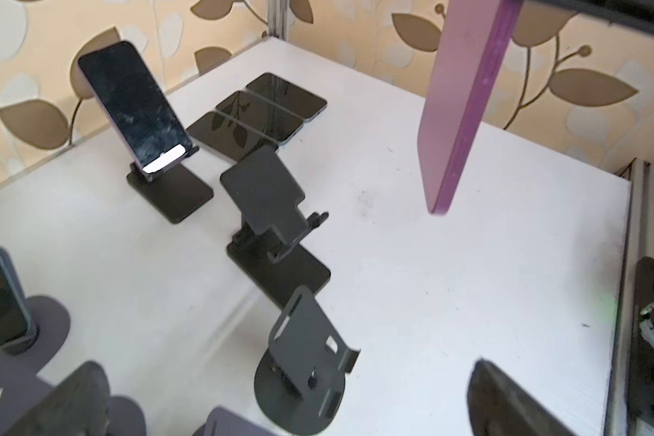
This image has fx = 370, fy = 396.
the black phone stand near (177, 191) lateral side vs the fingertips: Left
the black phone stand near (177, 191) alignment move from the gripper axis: Left by 0.150 m, down by 0.157 m
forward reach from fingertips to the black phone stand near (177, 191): 0.377 m
